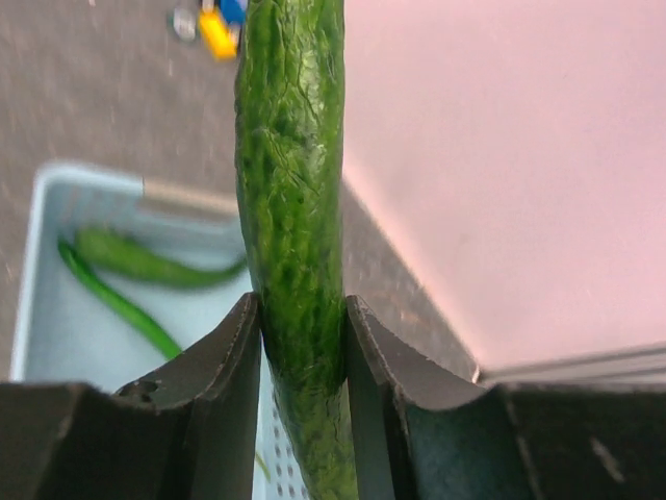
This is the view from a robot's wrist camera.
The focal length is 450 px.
- Tell me the distance between the camera and the point at x=603, y=420.
- roughly 3.4 cm
- From the camera, how far is the long green pod near x=288, y=177?
- roughly 10.7 cm
- In terms of depth, which comes first from the camera: the point at x=650, y=249 or the point at x=324, y=97?
- the point at x=324, y=97
- Taking 2 cm as the threshold, is the point at x=96, y=433 beyond it from the camera? Reply YES or NO.
- YES
- Check which of the point at x=517, y=217 and the point at x=40, y=289 is farther from the camera.
- the point at x=517, y=217
- please estimate depth for the point at x=6, y=467
- roughly 3.0 cm
- Checking: how far is the long green pod near x=288, y=177 from the point at x=517, y=217?
- roughly 48.1 cm
- Next, the distance between the point at x=603, y=420 and the point at x=324, y=97.
- roughly 8.9 cm
